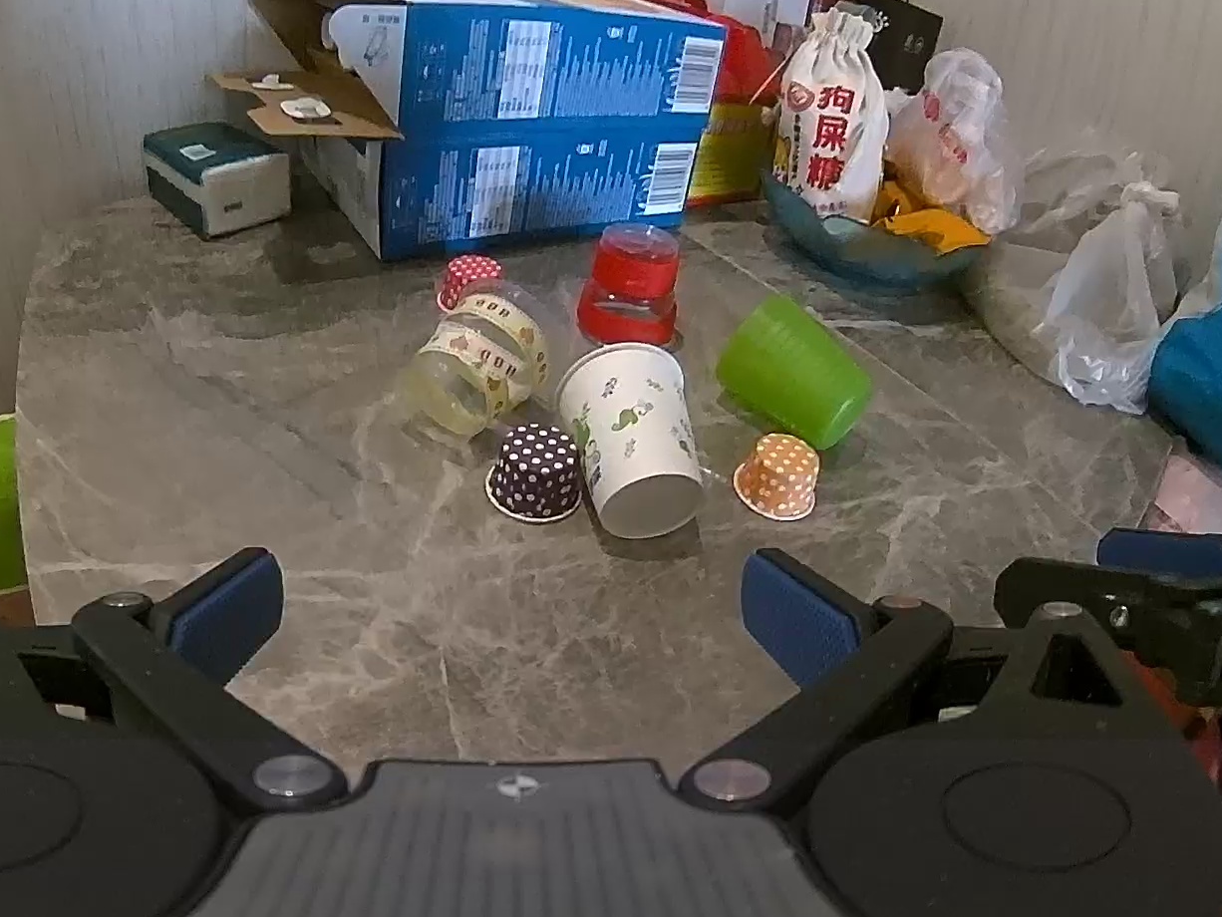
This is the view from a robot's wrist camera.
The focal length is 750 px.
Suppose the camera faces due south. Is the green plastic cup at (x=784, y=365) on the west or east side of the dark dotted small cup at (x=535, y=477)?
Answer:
west
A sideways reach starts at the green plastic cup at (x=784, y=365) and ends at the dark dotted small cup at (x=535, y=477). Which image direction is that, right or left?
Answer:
left
